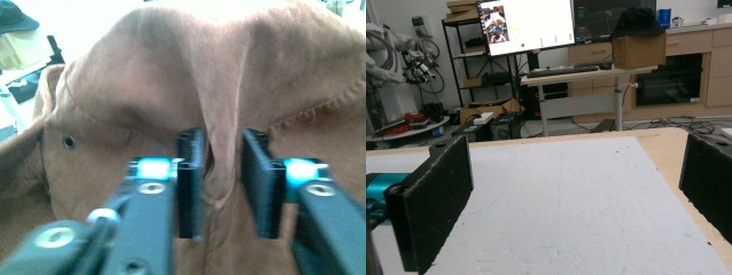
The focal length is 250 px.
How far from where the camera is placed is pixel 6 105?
1.702 m

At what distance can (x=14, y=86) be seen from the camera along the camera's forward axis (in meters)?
2.462

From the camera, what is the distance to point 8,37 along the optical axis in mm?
1298

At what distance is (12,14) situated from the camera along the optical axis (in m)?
1.352

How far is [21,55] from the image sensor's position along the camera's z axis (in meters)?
1.358

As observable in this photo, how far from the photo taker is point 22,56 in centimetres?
136.3

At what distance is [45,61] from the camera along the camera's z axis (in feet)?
4.932
